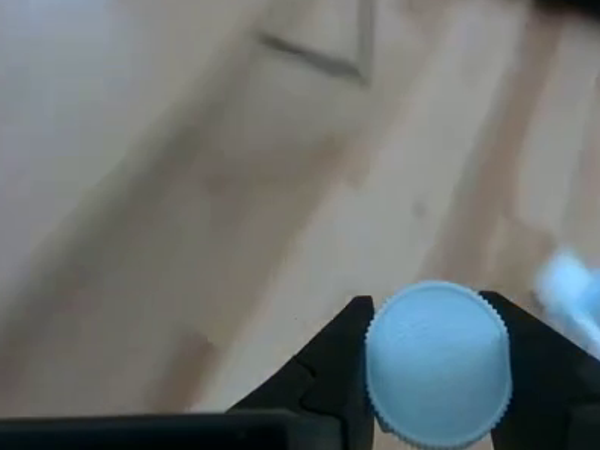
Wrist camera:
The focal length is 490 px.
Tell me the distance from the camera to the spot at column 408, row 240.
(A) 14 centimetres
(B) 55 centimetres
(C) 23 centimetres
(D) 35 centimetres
D
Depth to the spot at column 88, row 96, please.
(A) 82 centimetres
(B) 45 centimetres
B
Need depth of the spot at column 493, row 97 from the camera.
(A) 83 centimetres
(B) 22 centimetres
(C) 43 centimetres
C
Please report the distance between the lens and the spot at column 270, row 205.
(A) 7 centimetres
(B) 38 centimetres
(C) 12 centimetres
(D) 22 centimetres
B
